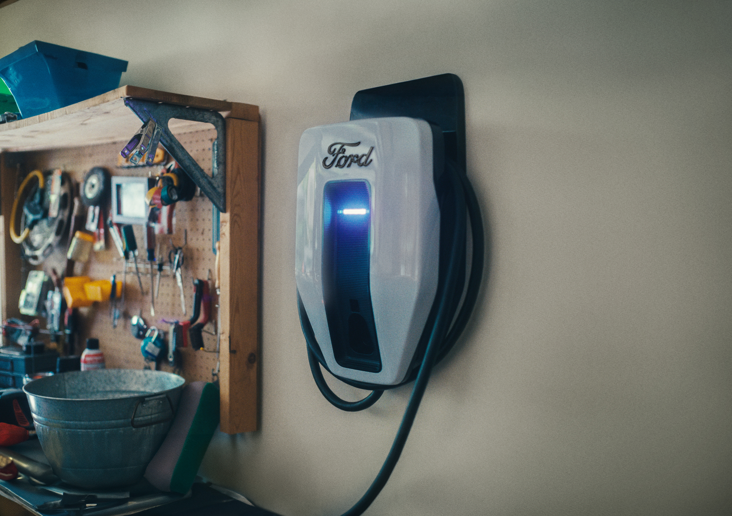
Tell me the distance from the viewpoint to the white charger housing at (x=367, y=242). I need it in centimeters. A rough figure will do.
152 cm

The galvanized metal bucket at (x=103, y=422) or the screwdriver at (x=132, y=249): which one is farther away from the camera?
The screwdriver

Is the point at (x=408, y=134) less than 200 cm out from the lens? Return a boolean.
True

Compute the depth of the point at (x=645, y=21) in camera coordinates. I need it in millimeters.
1372 mm

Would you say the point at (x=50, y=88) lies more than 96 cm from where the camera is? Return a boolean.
True

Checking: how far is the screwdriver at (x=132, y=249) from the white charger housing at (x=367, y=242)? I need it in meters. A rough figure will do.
0.86 m

